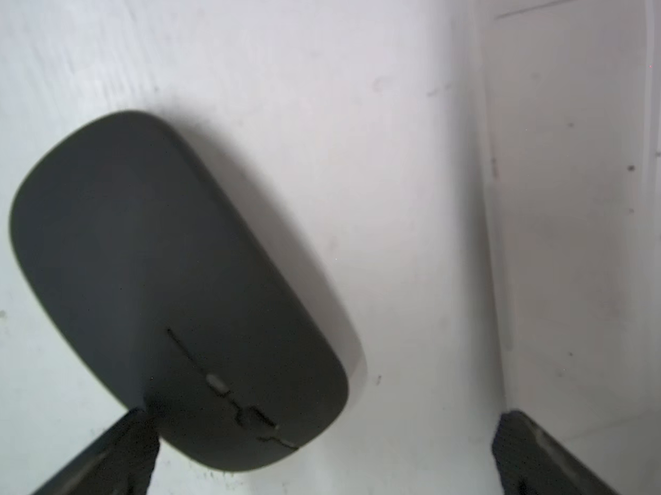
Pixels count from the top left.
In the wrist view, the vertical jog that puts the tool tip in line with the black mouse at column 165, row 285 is 4 cm up.
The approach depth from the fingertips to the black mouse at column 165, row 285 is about 1 cm.
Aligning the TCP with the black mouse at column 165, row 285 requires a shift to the left.
